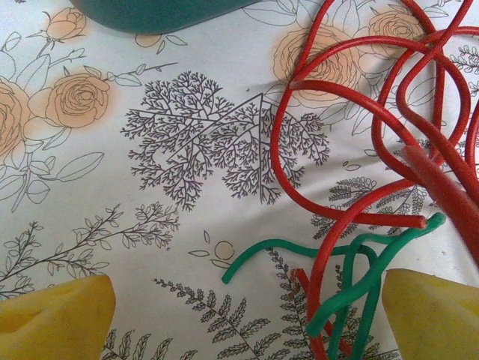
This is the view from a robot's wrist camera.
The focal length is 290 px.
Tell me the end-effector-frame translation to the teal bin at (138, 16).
Left 0.043 m / up 0.080 m / forward 0.062 m.
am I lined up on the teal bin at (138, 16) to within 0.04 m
No.
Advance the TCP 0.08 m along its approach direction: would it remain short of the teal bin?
No.
